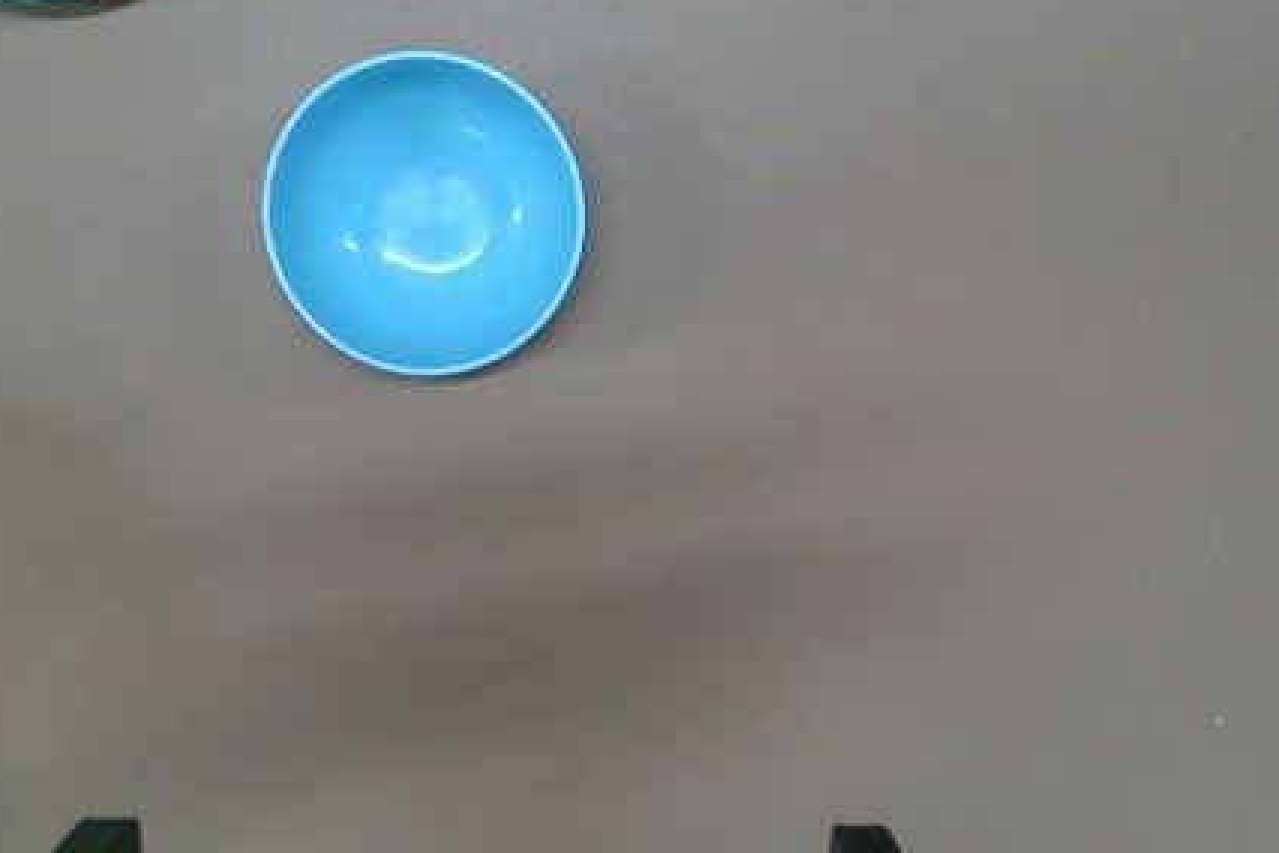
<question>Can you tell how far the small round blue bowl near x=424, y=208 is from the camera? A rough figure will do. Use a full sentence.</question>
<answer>The small round blue bowl near x=424, y=208 lies at roughly 525 mm from the camera.</answer>
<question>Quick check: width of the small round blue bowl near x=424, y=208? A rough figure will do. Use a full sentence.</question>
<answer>The true width of the small round blue bowl near x=424, y=208 is 136 mm.</answer>
